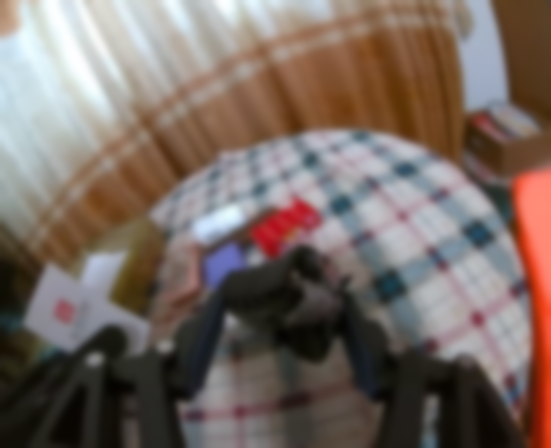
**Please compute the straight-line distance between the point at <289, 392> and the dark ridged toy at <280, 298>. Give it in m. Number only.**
0.089

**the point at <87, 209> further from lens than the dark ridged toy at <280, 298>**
yes

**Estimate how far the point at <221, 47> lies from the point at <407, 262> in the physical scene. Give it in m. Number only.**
0.549

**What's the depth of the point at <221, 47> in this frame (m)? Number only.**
0.446

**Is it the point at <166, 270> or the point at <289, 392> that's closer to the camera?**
point at <289, 392>

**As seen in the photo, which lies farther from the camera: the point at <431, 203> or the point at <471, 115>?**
point at <471, 115>

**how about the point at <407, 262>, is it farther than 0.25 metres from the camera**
no

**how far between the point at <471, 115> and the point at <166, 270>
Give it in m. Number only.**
1.049

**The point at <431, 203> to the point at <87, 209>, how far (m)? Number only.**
0.869

